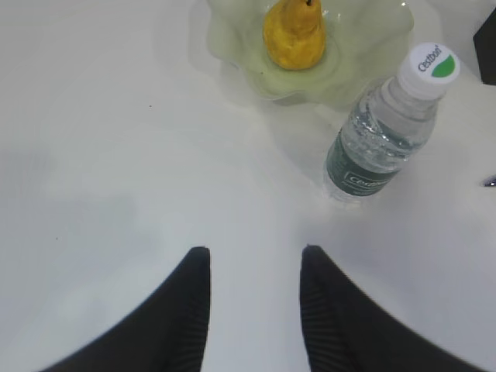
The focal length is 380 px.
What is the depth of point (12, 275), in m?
0.340
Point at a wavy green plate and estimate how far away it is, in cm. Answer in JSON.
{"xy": [233, 46], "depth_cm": 41.4}
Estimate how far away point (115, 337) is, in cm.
7.2
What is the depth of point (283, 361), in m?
0.319
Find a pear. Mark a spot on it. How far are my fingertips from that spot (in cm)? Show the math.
Where the fingertips would meet: at (255, 274), depth ~ 12.0 cm
Pear: at (294, 35), depth ~ 38.7 cm
Ahead = object depth - fingertip depth = 38.7 - 12.0 = 26.7 cm
Right of the fingertips ~ 4.5 cm
Down from the fingertips ~ -17.1 cm
Total distance = sqrt(ahead**2 + right**2 + down**2) = sqrt(26.7**2 + 4.5**2 + (-17.1)**2) = 32.0 cm
